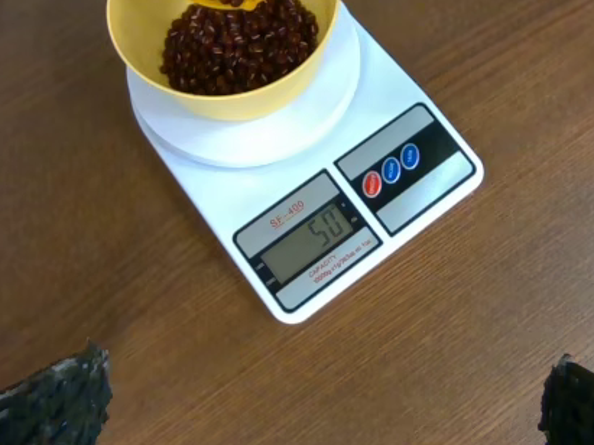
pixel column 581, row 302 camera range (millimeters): 262
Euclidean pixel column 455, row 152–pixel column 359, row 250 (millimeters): 84
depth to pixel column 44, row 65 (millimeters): 347
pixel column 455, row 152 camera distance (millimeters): 276
